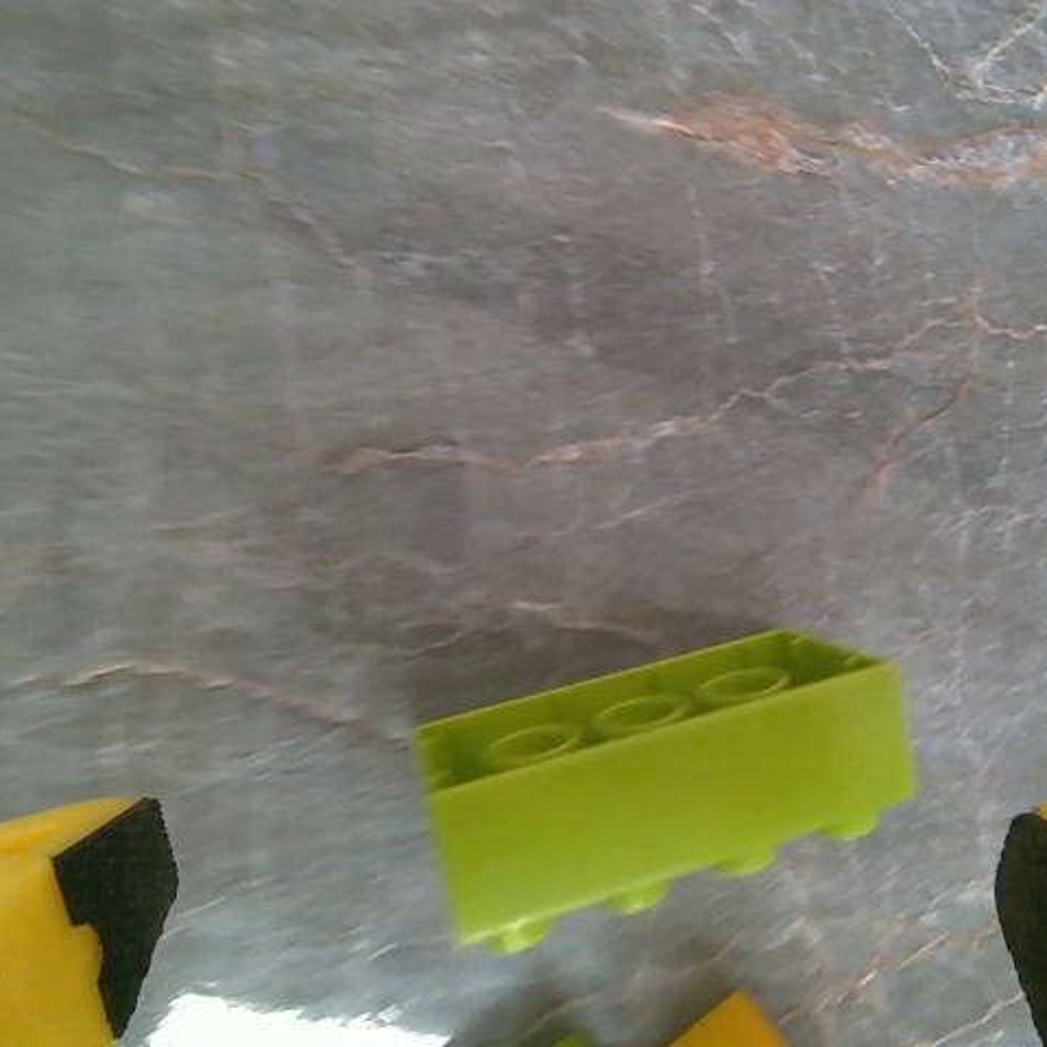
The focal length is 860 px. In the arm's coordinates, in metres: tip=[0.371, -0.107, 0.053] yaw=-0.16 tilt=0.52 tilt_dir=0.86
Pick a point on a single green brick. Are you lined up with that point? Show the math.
Single green brick: pixel (664, 775)
Spot straight below the gripper: (563, 811)
Gap right in the image ≈ 0.014 m
Gap up in the image ≈ 0.003 m
Image right, in the arm's axes = (cos(yaw), sin(yaw)) = (cos(-0.16), sin(-0.16)) = (0.987, -0.159)
Image up, in the arm's axes = (-sin(yaw), cos(yaw)) = (0.159, 0.987)
Move = gap right × image right + gap up × image up = 0.014 × (0.987, -0.159) + 0.003 × (0.159, 0.987) = (0.014, 0.001) m
Target = tip + move = (0.371, -0.107) + (0.014, 0.001) = (0.385, -0.106) m
Length of the move = √(0.014² + 0.001²) = 0.014 m
Lined up (within 0.02 m)? 0.014 < 0.02, so yes
